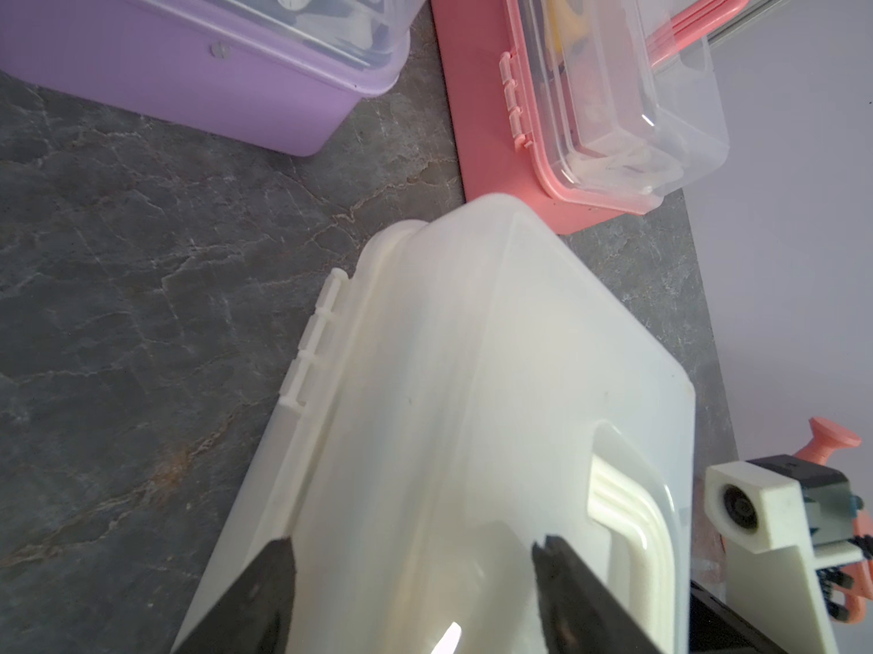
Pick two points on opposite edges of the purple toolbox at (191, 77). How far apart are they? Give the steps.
Actual size: about 14.5 cm
Edges: (19, 77), (397, 77)
Apparent size = 397 - 19 = 378 px
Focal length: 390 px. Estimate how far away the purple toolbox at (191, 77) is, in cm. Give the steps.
Distance from the camera = focal length * actual size / apparent size = 390 * 14.5 / 378 = 15.0 cm
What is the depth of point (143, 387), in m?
0.161
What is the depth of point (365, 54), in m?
0.154
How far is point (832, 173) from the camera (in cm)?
50.1
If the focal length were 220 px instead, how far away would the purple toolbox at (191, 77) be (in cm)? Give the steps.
Distance from the camera = focal length * actual size / apparent size = 220 * 14.5 / 378 = 8.4 cm
